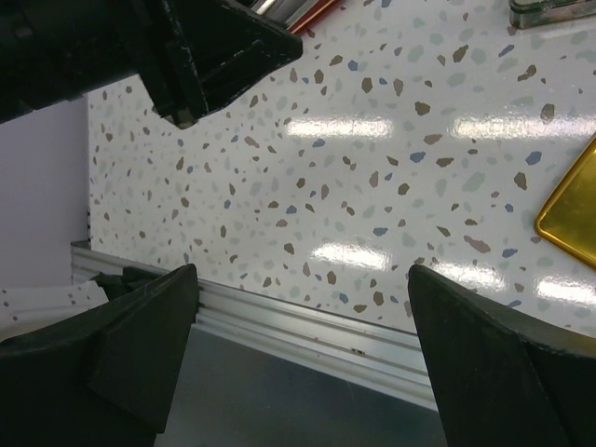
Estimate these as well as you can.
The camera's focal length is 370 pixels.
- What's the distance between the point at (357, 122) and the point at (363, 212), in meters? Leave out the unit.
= 0.117
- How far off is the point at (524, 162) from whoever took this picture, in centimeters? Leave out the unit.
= 38.6
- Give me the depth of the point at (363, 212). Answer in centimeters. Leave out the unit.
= 48.0
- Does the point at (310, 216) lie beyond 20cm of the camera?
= Yes
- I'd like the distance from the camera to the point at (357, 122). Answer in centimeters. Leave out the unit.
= 47.3
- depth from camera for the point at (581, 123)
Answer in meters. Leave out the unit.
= 0.359
